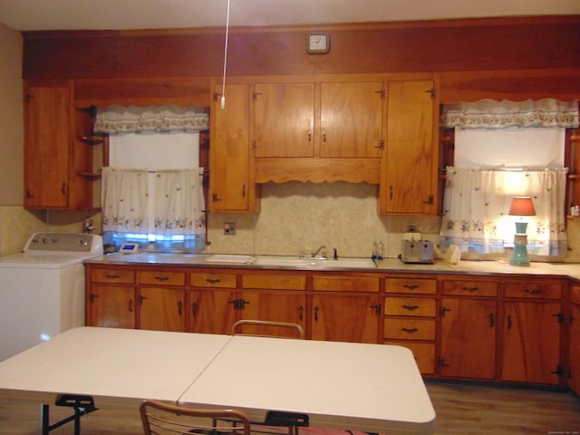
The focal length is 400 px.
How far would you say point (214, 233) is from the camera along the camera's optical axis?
355cm

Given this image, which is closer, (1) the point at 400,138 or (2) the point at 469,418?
(2) the point at 469,418

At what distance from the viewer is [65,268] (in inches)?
116

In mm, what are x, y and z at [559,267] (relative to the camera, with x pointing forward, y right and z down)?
(2969, 2014, 376)

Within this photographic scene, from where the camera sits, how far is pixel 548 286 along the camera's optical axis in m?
2.74

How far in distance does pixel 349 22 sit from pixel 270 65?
69 cm

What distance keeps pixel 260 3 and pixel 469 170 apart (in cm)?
206

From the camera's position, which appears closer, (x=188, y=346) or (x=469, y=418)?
(x=188, y=346)

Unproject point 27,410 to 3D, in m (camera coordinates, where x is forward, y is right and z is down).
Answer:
(2.47, -1.63, 1.20)

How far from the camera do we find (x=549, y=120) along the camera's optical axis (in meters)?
3.10

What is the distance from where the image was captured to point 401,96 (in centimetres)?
304

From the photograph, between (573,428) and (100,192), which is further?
(100,192)

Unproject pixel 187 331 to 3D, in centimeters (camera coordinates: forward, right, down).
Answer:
(305, -79, 87)

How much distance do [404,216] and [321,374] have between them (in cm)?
222

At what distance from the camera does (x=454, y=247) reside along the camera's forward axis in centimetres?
305

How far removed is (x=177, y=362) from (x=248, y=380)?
0.31m

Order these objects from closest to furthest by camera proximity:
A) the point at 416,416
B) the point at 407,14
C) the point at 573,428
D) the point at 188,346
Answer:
the point at 416,416 < the point at 188,346 < the point at 573,428 < the point at 407,14

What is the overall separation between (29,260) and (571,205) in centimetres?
425

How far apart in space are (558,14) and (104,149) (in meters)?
3.79

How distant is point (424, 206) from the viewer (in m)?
3.06

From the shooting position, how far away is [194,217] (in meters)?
3.46

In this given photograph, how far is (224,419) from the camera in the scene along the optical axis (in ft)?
3.70

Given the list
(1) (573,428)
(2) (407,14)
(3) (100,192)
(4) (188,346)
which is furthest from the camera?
(3) (100,192)
